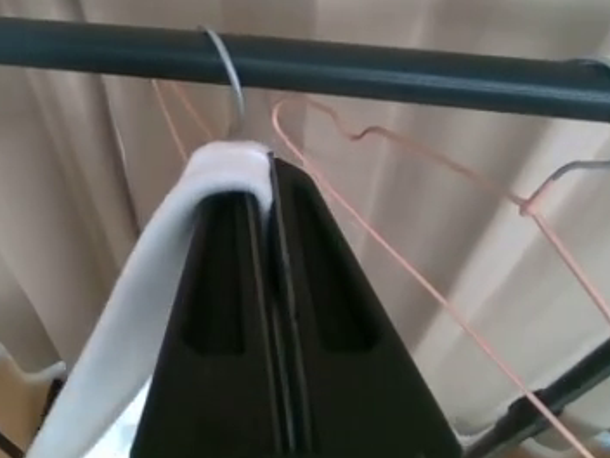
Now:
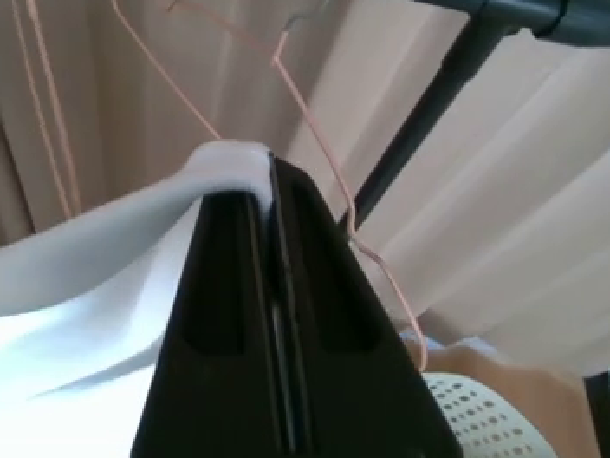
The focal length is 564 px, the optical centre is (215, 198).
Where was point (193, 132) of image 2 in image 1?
[347, 235]
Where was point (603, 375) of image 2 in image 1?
out of view
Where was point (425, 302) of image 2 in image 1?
out of view
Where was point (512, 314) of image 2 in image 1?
out of view
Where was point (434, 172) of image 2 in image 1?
out of view
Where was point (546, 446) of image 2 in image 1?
out of view
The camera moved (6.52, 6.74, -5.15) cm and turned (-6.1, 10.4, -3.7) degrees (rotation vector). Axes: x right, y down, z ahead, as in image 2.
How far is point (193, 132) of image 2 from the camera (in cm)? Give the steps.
Match in image 1: (347, 235)
Lens distortion: small
With the camera's turn undone = (347, 235) rotated by (6.1, -10.4, 3.7) degrees = (241, 180)
Shift in x = 241 - 193 = 48 px
Pixels from centre = 241 - 215 = 26 px
Depth = (focal length * move right - pixels from centre * move ahead) / shift = (564 * 6.52 - 26 * (-5.15)) / 48 = (3677.28 - (-133.9)) / 48 = 3811.18 / 48 = 79.4 cm
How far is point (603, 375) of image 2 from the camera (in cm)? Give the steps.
Match in image 1: out of view, so can't triangulate
Estimated depth: about 136.6 cm
